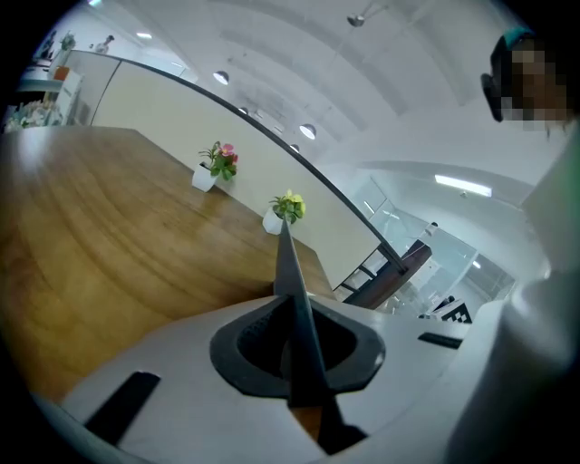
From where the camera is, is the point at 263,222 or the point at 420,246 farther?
the point at 420,246

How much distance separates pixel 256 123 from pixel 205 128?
7.30 inches

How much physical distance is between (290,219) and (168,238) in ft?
1.071

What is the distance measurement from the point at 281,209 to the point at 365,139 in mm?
3719

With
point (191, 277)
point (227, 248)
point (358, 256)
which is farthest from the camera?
point (358, 256)

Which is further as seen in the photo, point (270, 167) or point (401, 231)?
point (401, 231)

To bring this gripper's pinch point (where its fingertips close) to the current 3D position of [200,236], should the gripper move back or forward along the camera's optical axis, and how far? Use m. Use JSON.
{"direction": "forward", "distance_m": 0.118}

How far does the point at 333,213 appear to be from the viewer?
1.841 feet

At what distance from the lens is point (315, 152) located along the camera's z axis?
14.756ft

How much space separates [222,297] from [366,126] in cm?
450.0

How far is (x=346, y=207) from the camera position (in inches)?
21.95

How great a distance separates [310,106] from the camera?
3343 mm

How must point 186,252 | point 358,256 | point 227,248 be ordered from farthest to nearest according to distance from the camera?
point 358,256
point 227,248
point 186,252

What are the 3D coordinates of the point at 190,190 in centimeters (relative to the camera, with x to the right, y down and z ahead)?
(-28.3, -10.4, 31.6)

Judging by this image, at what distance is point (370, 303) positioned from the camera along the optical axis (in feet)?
3.424

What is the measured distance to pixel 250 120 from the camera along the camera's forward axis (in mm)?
402

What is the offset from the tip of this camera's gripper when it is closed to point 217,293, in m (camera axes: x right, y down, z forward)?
(-0.115, 0.039, 0.059)

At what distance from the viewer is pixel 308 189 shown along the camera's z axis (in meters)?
0.510

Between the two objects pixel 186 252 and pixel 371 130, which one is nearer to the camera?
pixel 186 252

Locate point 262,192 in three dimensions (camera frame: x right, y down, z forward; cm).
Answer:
(-11.7, -13.4, 49.3)

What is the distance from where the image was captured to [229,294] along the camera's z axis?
0.179m

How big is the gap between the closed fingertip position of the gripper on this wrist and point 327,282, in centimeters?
36.8

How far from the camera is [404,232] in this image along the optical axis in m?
2.858

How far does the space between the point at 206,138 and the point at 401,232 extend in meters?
3.985

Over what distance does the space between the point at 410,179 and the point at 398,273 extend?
11.674 feet

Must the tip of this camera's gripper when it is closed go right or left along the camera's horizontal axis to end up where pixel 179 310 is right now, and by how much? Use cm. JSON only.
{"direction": "left", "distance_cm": 13.7}

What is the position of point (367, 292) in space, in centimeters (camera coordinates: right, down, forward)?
(58.7, 51.1, 95.5)
